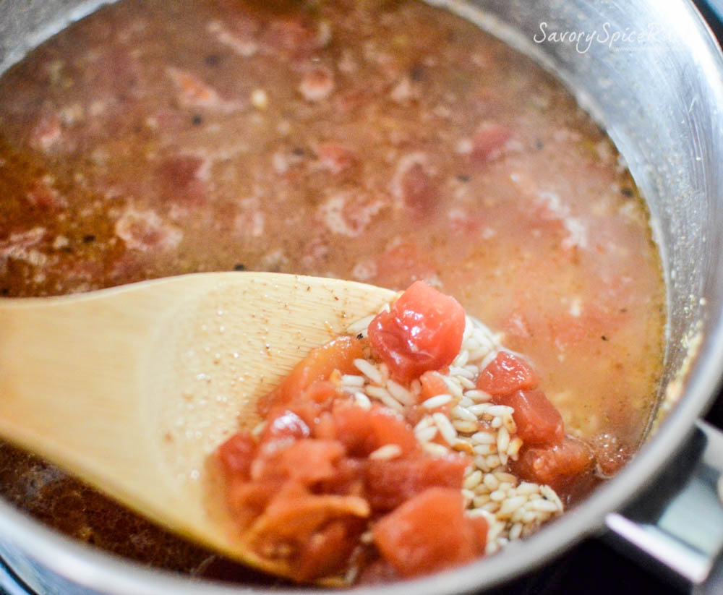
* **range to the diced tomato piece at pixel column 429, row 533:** 18 cm
